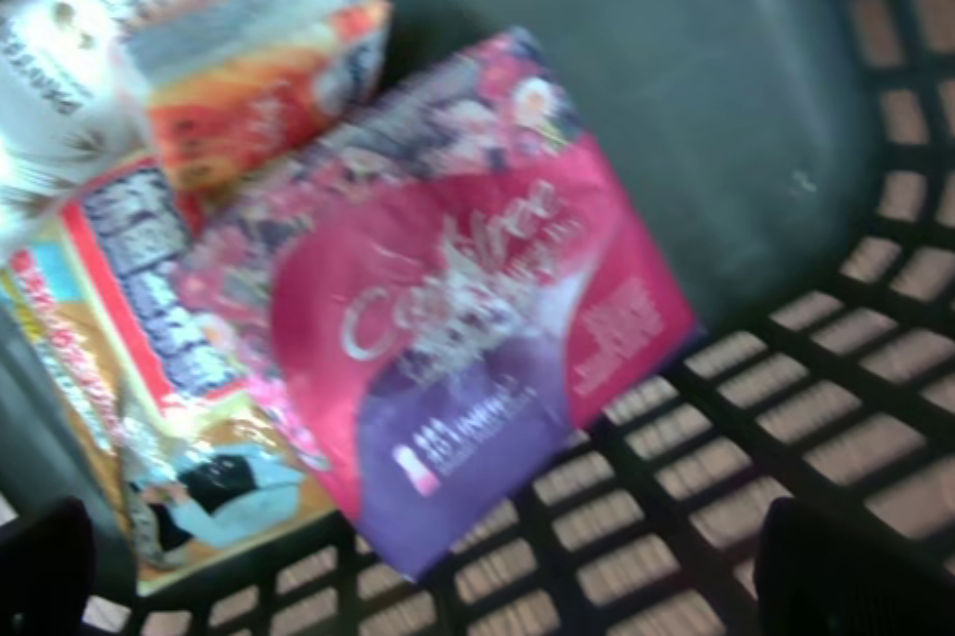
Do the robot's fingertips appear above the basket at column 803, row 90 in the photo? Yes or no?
No.

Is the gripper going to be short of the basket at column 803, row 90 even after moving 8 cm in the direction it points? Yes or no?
Yes.

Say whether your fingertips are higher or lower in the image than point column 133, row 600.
Higher.

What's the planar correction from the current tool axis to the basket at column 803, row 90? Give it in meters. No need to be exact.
0.15 m to the right, then 0.04 m up.

